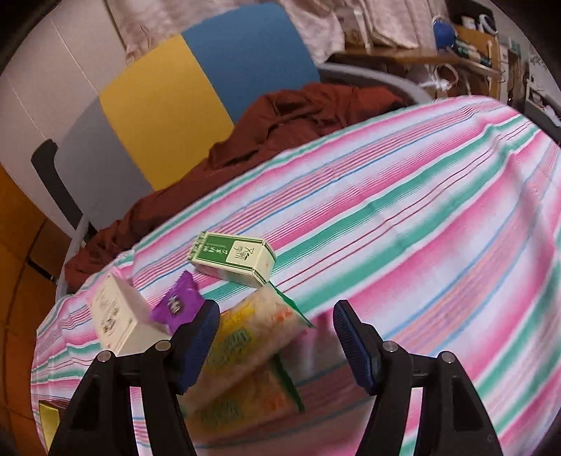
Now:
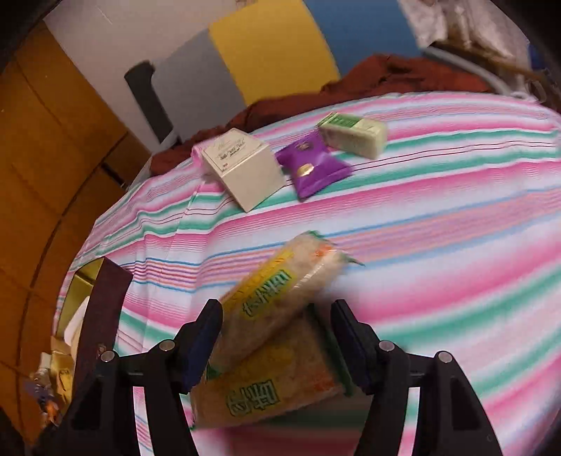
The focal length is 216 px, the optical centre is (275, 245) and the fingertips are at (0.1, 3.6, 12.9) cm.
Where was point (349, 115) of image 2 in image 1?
[221, 234]
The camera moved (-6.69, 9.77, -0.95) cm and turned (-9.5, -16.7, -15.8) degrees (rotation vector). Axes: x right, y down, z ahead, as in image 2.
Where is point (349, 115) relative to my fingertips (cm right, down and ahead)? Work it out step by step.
In image 1: (221, 234)
Lens distortion: too large to triangulate
Depth ≈ 19.8 cm
Right of the camera ≈ 8.2 cm
Down from the camera ≈ -14.3 cm
From the fingertips = (right, down, depth) - fingertips = (8.2, -14.3, 19.8) - (0.1, 3.6, 12.9) = (8.1, -17.9, 6.9) cm
If I closed now, would that point be between the fingertips? no
